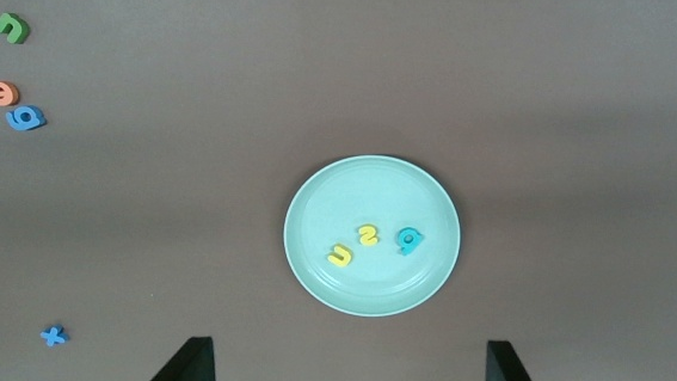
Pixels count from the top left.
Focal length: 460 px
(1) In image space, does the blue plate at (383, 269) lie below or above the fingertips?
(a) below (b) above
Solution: b
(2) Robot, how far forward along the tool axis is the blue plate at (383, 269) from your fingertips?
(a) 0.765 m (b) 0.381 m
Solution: b
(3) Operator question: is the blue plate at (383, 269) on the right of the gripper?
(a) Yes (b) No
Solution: a
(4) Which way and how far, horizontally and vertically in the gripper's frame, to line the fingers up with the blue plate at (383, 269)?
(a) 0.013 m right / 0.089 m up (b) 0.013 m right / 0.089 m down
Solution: b
